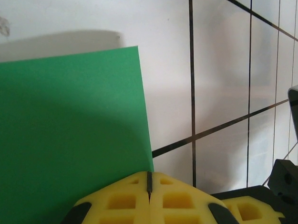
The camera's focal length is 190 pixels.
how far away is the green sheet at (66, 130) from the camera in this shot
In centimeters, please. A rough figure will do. 7 centimeters.
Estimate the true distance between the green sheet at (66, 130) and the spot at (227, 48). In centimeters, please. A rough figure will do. 14 centimeters.
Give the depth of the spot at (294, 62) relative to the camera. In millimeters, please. 324 millimeters.
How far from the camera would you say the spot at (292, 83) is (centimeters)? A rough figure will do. 33 centimeters.
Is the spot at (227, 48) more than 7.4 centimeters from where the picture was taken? Yes.
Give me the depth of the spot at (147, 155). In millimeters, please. 93 millimeters.
